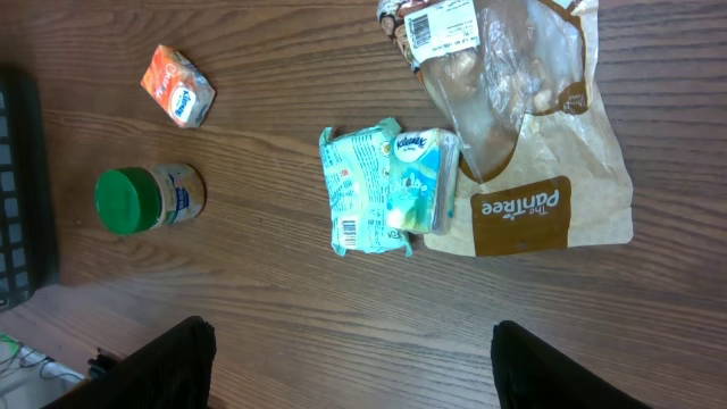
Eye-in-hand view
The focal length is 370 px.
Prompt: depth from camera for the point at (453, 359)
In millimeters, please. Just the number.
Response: 338

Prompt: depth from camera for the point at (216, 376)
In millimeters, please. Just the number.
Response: 471

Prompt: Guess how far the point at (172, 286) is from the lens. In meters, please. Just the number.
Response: 0.475

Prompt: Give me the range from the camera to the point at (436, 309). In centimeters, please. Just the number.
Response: 33.7

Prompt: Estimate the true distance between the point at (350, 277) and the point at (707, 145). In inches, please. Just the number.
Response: 11.5

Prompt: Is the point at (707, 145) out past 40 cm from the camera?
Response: No.

